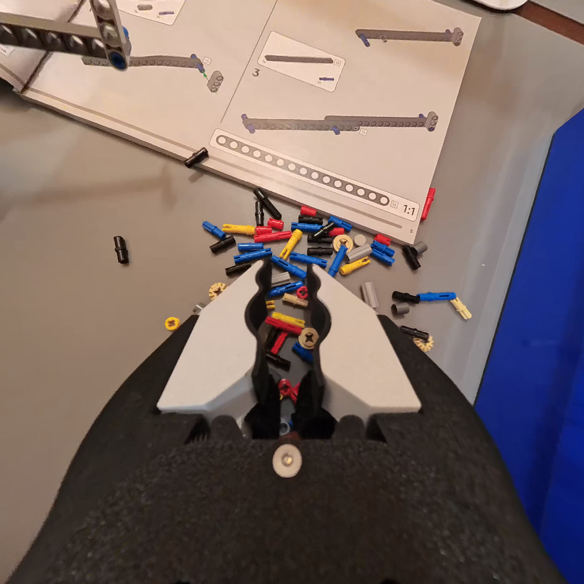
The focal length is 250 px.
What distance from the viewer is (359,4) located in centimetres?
18.4

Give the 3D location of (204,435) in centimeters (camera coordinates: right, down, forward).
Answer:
(-2.2, 3.7, 6.3)

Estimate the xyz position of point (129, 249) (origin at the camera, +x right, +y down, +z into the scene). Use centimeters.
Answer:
(-9.9, -2.6, 15.0)

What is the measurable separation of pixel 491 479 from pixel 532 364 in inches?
4.43

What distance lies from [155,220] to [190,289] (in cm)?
5.0

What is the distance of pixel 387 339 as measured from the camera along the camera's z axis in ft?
0.28

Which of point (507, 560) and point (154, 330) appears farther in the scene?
point (154, 330)

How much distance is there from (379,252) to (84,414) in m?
0.20

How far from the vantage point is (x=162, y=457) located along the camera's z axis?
0.05m

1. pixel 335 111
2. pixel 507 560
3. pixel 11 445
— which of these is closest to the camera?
pixel 507 560

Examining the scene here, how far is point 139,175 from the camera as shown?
15.8 centimetres

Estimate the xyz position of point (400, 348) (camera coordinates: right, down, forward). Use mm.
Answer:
(35, 19, 80)

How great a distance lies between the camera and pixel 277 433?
138mm

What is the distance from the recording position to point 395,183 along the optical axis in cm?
16.6

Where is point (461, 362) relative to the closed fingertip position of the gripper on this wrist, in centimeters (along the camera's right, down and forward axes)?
(10.8, 6.0, 0.3)

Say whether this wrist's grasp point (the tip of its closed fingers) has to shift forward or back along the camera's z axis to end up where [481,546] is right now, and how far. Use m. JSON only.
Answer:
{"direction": "back", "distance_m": 0.113}

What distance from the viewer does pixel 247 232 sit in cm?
15.4

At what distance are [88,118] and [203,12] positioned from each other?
111 mm

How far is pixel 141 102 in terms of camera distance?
16.0cm

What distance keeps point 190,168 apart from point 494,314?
222 mm

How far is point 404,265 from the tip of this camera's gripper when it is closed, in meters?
0.08

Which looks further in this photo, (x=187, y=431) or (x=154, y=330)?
(x=154, y=330)

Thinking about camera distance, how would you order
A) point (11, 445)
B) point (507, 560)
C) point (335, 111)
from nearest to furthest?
point (507, 560) → point (11, 445) → point (335, 111)

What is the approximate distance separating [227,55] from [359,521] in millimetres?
246

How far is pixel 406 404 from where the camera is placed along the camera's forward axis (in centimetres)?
6.4

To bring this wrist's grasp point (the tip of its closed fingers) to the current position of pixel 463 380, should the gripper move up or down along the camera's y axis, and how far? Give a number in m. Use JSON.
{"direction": "down", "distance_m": 0.071}

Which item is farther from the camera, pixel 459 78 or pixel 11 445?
pixel 459 78
